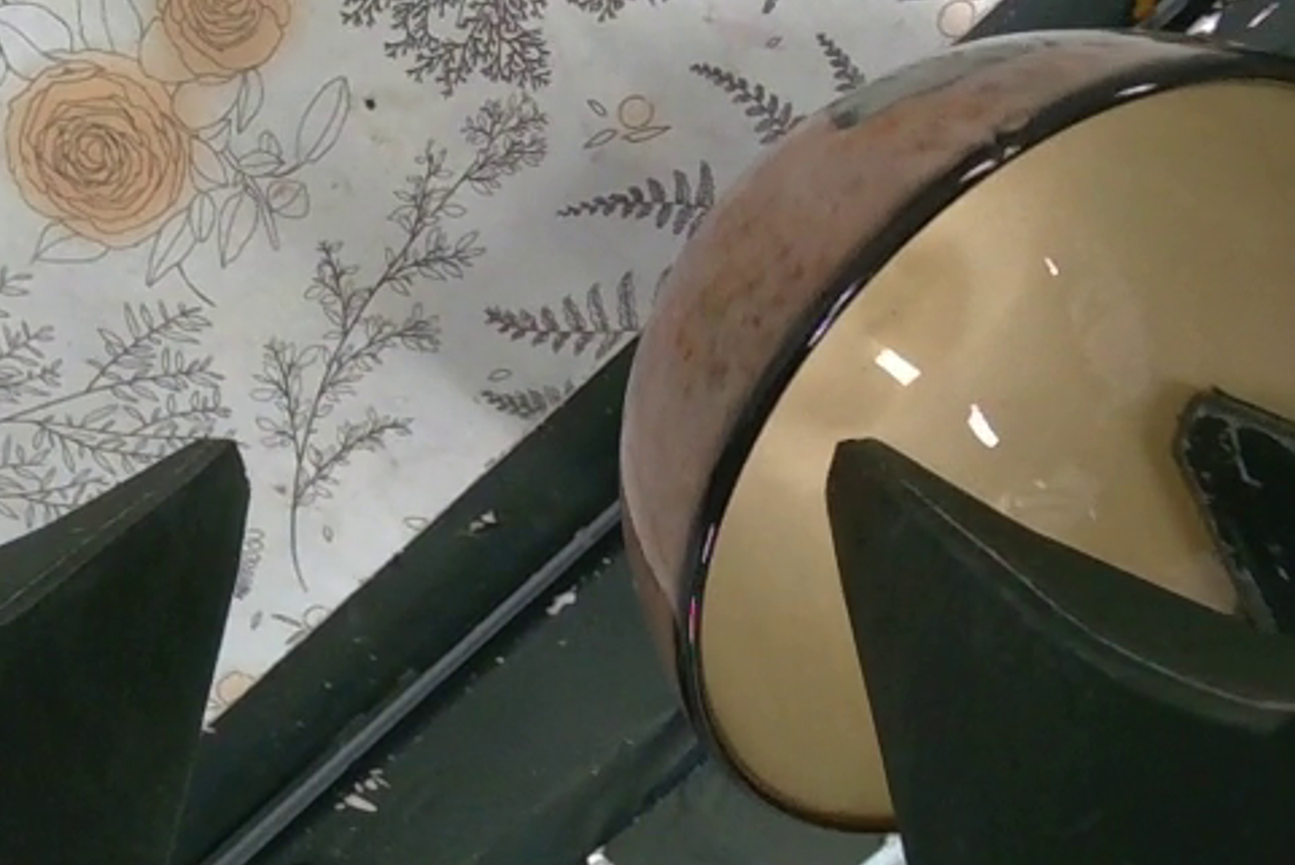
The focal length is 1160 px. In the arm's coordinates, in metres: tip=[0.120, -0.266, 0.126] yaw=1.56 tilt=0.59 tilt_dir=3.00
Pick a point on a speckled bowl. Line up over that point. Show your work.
Speckled bowl: at (1089, 222)
Going straight down, the gripper lands at: (505, 237)
Offset right in the picture ≈ 0.092 m
Offset up in the picture ≈ 0.020 m
Picture right, in the arm's axes = (cos(yaw), sin(yaw)) = (cos(1.56), sin(1.56)) = (0.011, 1.000)
Picture up, in the arm's axes = (-sin(yaw), cos(yaw)) = (-1.000, 0.011)
Move = offset right × picture right + offset up × picture up = 0.092 × (0.011, 1.000) + 0.020 × (-1.000, 0.011) = (-0.019, 0.092) m
Goal = tip + move = (0.120, -0.266) + (-0.019, 0.092) = (0.101, -0.174) m
Length of the move = √((-0.019)² + 0.092²) = 0.094 m
Lined up before the move (within 0.02 m)? 0.094 ≥ 0.02, so no
